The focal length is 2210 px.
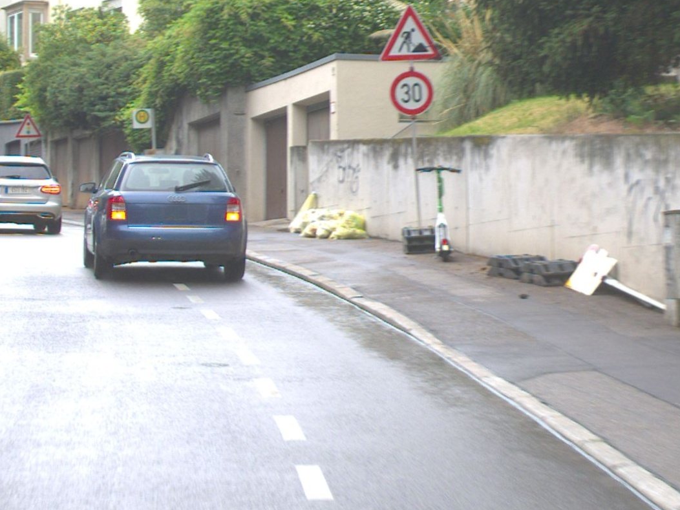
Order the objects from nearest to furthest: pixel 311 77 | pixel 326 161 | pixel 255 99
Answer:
1. pixel 326 161
2. pixel 311 77
3. pixel 255 99

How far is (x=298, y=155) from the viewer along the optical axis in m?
46.0

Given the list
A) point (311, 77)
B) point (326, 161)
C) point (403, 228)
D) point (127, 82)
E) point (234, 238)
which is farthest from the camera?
point (127, 82)

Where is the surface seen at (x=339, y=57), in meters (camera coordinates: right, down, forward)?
(-0.03, -4.22, 47.60)

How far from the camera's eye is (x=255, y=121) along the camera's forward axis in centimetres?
4726

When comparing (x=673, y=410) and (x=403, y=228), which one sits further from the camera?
(x=403, y=228)

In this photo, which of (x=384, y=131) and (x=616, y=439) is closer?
(x=616, y=439)

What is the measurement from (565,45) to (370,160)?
12488mm

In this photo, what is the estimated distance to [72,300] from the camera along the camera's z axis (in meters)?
21.4

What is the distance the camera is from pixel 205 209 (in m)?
24.3

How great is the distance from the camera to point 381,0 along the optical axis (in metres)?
47.3

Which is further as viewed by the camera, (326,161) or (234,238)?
(326,161)

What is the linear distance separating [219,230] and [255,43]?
74.6 ft

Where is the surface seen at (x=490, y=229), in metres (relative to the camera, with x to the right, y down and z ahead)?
(1.90, -0.32, 28.02)

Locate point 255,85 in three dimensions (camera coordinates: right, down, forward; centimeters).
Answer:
(-182, -360, 4730)

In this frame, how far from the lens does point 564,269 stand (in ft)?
73.2

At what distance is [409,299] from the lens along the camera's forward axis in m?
21.3

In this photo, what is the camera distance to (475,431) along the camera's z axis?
12.4 meters

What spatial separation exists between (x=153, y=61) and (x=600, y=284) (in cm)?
3616

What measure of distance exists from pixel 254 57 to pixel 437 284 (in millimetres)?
24661

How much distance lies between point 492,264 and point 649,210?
5.43 meters

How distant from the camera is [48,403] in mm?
13416

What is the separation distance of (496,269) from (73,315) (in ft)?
22.1
